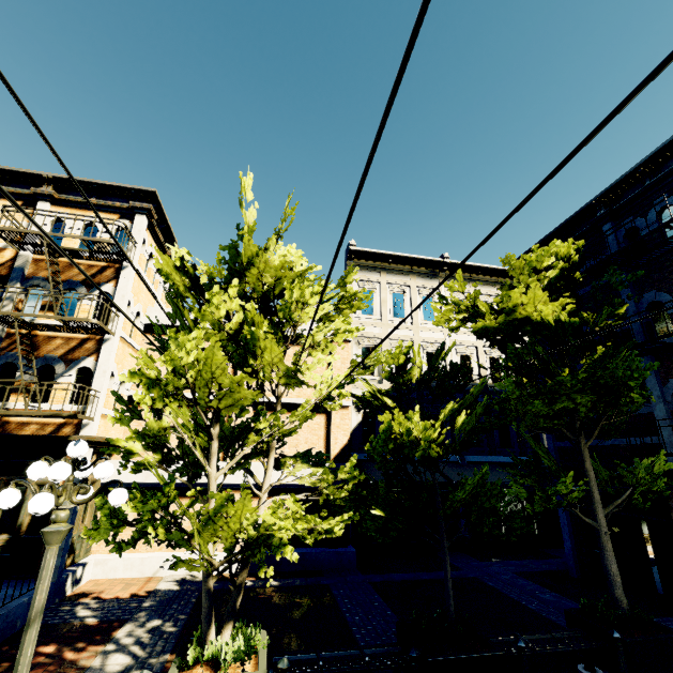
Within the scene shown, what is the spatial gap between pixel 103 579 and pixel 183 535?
323 inches

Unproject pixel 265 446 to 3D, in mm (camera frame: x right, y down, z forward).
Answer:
(-1546, 2416, 7488)

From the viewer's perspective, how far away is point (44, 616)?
306 inches

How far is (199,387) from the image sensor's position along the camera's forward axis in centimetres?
539

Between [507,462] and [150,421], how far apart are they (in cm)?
1531

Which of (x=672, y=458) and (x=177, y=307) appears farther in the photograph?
(x=672, y=458)

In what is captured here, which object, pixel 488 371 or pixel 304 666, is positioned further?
pixel 488 371

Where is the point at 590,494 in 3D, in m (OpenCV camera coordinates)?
(5.20, 3.25, 6.97)

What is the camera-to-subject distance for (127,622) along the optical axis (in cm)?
759

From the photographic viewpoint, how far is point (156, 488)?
464 inches

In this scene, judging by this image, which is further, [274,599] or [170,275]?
[274,599]

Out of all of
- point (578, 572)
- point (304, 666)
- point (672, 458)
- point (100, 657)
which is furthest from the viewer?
point (578, 572)

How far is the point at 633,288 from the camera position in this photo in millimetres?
10258

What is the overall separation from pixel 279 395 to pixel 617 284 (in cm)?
721

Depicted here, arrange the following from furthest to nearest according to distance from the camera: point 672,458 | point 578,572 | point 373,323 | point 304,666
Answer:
1. point 373,323
2. point 578,572
3. point 672,458
4. point 304,666

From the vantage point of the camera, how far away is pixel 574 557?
11.3m

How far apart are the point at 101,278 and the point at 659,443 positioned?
17155 millimetres

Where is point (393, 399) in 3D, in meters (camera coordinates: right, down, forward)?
(1.37, 1.53, 8.27)

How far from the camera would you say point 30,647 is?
4.02 metres

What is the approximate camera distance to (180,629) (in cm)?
731

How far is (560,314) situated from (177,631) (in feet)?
32.9

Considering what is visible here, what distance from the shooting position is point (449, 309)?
9.25m

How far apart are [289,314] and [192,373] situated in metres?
1.83
